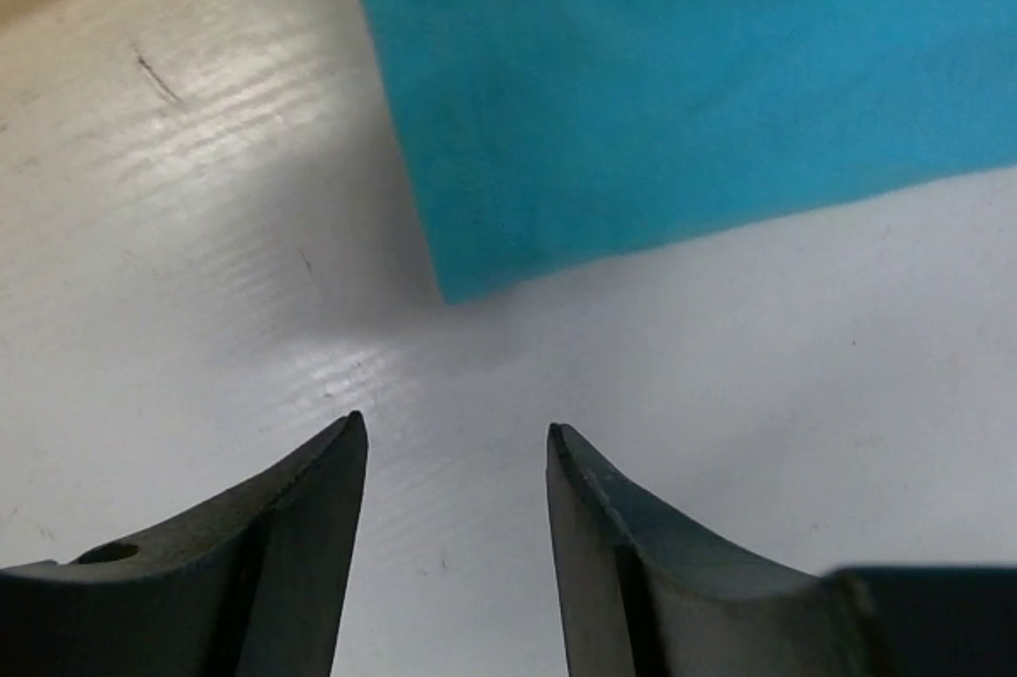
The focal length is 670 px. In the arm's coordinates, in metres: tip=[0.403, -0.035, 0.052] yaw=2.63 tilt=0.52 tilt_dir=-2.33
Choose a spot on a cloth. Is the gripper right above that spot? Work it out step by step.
Cloth: pixel (617, 96)
Going straight down, the gripper lands at: (441, 366)
Error right in the image ≈ 0.044 m
Error up in the image ≈ 0.071 m
Image right, in the arm's axes = (cos(yaw), sin(yaw)) = (cos(2.63), sin(2.63)) = (-0.872, 0.490)
Image up, in the arm's axes = (-sin(yaw), cos(yaw)) = (-0.490, -0.872)
Move = error right × image right + error up × image up = 0.044 × (-0.872, 0.490) + 0.071 × (-0.490, -0.872) = (-0.073, -0.040) m
Goal = tip + move = (0.403, -0.035) + (-0.073, -0.040) = (0.330, -0.075) m
Distance to move = √((-0.073)² + (-0.040)²) = 0.083 m
Lined up (within 0.02 m)? 0.083 ≥ 0.02, so no
